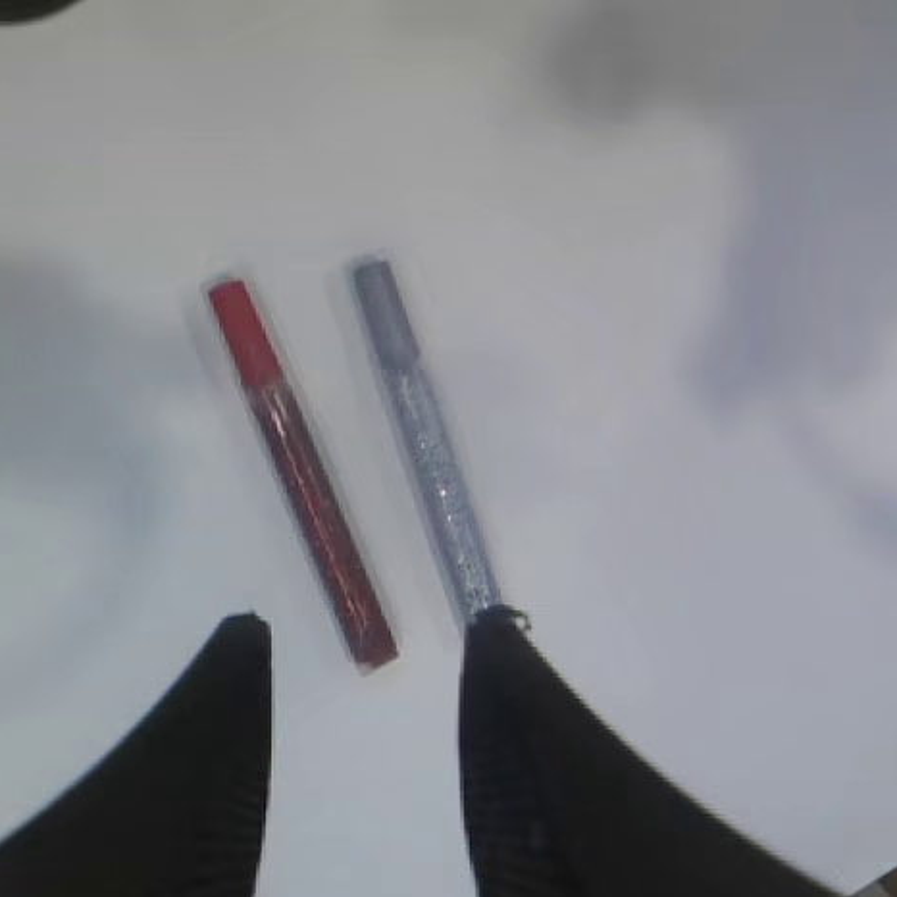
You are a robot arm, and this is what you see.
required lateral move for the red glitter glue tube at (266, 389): left
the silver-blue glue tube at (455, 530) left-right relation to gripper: right
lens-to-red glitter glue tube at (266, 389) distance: 11.6 inches
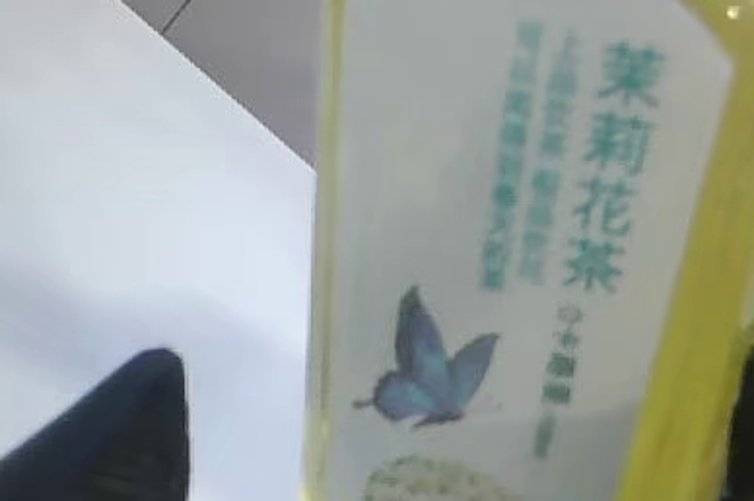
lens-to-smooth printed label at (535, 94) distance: 3.6 inches
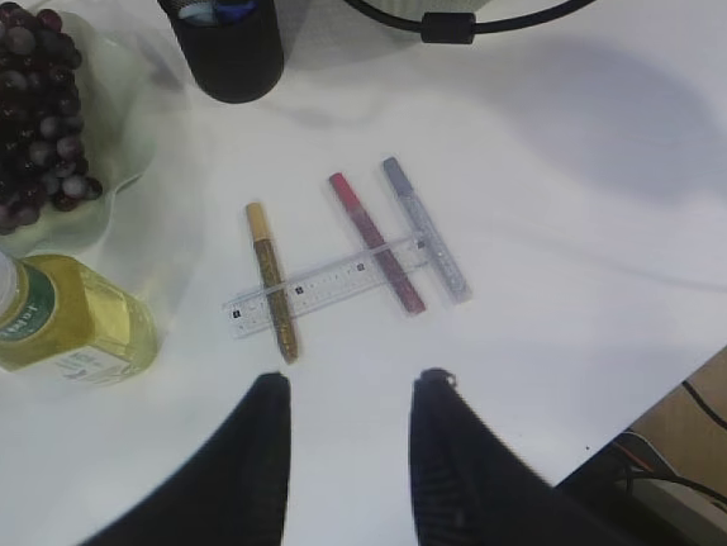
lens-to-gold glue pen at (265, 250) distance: 19.0 inches
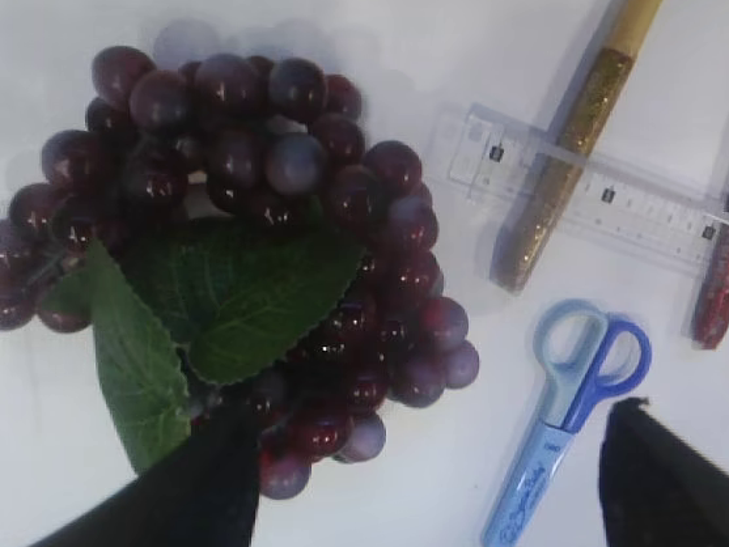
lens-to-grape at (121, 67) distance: 7.3 inches
